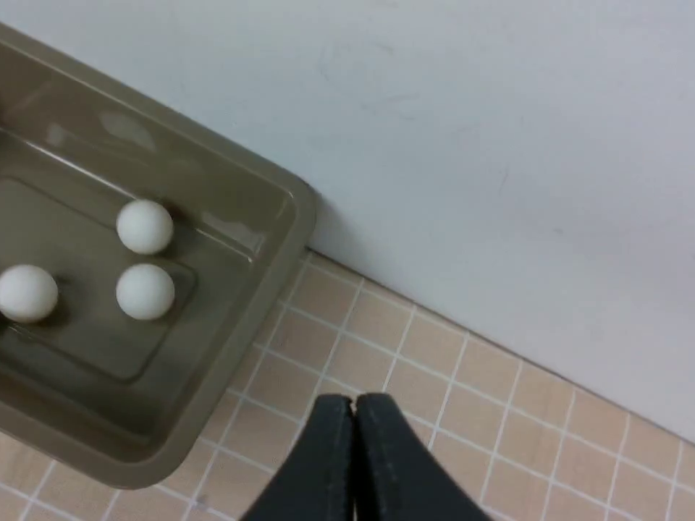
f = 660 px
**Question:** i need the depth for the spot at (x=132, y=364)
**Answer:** Estimated at 46.5 cm.

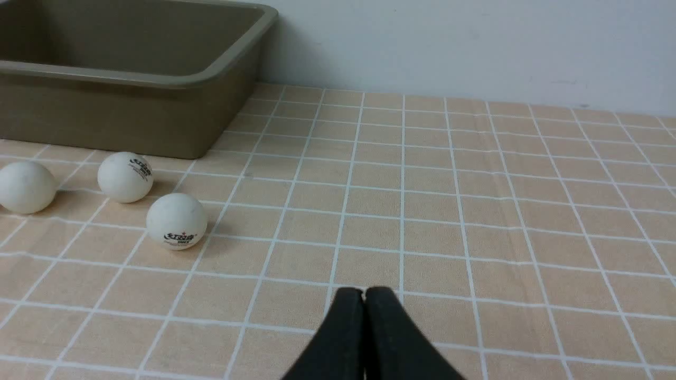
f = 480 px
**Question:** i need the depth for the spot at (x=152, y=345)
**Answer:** Estimated at 28.2 cm.

